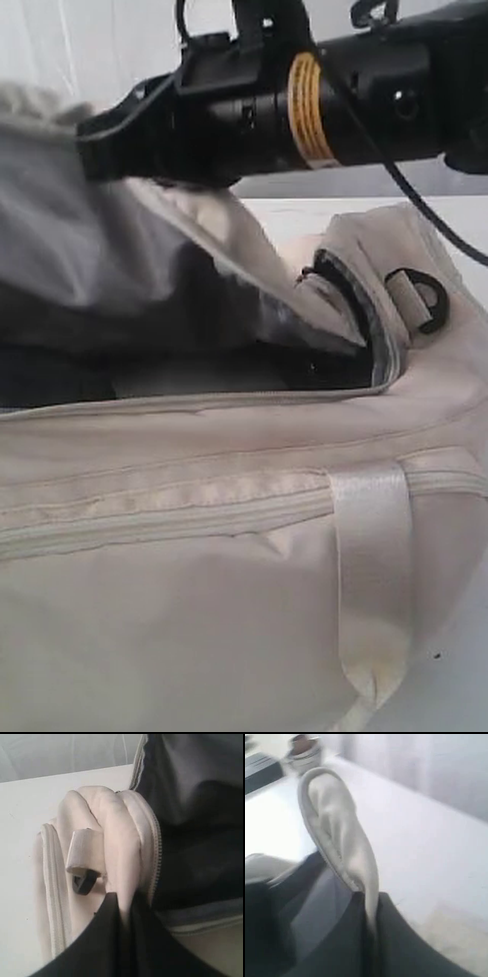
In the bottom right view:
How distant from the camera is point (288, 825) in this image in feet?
2.379

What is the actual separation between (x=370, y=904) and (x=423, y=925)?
354 millimetres

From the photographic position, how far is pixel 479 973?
36.3 centimetres

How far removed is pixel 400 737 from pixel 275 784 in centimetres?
46.3

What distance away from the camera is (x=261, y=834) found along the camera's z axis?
72.0 cm

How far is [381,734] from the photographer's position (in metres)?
0.895

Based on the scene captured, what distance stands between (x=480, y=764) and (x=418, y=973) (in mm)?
669

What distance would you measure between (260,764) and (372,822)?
0.546 metres

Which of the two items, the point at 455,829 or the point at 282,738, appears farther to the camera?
the point at 282,738

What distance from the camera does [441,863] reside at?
20.99 inches

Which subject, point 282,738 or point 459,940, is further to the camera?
point 282,738

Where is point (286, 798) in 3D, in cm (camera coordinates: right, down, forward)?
(-26.1, -18.6, 84.8)

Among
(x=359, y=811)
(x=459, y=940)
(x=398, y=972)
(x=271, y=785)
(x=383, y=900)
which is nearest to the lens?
(x=398, y=972)

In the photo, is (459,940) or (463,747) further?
(463,747)

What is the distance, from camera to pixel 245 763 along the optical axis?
3.285 feet

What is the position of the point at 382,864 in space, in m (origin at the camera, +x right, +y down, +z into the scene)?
(0.034, 0.019, 0.567)

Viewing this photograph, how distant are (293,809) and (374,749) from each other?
0.402 meters

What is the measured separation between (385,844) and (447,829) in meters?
0.149

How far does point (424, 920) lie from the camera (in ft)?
1.450

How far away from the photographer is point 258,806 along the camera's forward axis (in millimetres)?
842

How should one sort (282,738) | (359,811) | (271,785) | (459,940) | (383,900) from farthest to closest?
1. (282,738)
2. (271,785)
3. (359,811)
4. (459,940)
5. (383,900)

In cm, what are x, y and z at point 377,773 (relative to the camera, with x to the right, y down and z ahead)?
(4.3, -32.3, 101.8)

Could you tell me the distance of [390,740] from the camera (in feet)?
2.851
